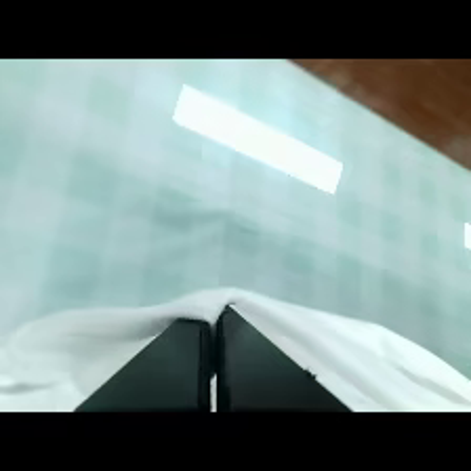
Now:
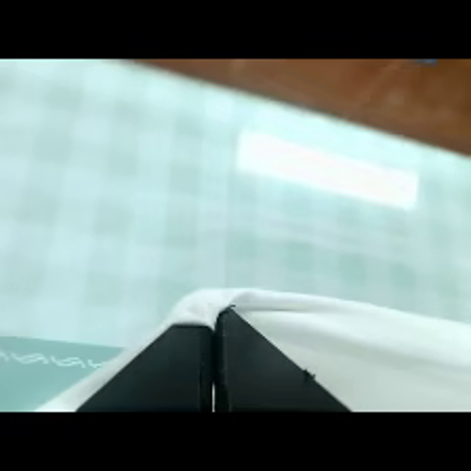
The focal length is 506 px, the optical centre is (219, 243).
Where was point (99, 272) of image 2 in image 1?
[49, 241]
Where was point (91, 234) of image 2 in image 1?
[42, 188]
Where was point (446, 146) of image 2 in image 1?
[429, 143]
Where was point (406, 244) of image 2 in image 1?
[386, 246]
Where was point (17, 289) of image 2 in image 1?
out of view
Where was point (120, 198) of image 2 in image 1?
[84, 145]
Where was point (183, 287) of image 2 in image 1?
[154, 271]
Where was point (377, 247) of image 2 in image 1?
[359, 245]
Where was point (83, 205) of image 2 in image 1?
[33, 145]
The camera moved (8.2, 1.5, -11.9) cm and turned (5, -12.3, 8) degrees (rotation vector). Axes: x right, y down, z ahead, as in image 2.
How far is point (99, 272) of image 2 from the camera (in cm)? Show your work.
Same point in image 1: (49, 241)
Lens distortion: small
Without the rotation = (49, 241) rotated by (-5, 12.3, -8) degrees = (167, 300)
Parallax in x = 167 - 99 = 68 px
Pixels from centre = 167 - 219 = -52 px
Depth = (focal length * move right - pixels from centre * move ahead) / parallax = (506 * 8.2 - (-52) * (-11.9)) / 68 = (4149.2 - 618.8) / 68 = 3530.4 / 68 = 51.9 cm
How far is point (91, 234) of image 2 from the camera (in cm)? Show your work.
Same point in image 1: (42, 188)
Lens distortion: small
Without the rotation = (42, 188) rotated by (-5, 12.3, -8) degrees = (155, 250)
Parallax in x = 155 - 91 = 64 px
Pixels from centre = 155 - 219 = -64 px
Depth = (focal length * move right - pixels from centre * move ahead) / parallax = (506 * 8.2 - (-64) * (-11.9)) / 64 = (4149.2 - 761.6) / 64 = 3387.6 / 64 = 52.9 cm
